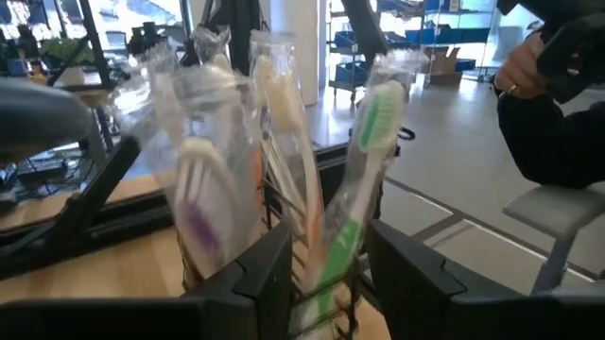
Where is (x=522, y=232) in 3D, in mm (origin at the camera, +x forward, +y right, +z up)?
(1731, 1243, -343)

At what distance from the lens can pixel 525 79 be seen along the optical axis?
427 millimetres

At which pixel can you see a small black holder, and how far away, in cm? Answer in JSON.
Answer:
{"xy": [325, 307], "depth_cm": 14.4}

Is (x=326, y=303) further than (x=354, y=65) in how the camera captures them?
No

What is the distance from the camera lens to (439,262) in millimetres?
72

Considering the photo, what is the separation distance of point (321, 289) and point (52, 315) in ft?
0.38

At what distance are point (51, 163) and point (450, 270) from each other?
2.73 meters

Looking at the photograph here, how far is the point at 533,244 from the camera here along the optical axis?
1639 millimetres

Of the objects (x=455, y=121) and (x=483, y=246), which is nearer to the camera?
(x=483, y=246)

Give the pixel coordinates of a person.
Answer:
[547,104]

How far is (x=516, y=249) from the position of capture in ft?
5.26

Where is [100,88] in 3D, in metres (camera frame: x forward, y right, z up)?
(1.442, -0.971, 0.402)

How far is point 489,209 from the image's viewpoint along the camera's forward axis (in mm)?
1977

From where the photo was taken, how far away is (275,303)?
0.07 metres

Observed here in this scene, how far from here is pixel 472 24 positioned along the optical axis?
4993 millimetres

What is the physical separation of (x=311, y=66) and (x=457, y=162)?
231.9 cm

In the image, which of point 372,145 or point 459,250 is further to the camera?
point 459,250

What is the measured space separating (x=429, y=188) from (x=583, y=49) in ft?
6.70

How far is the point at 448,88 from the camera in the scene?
17.499 feet
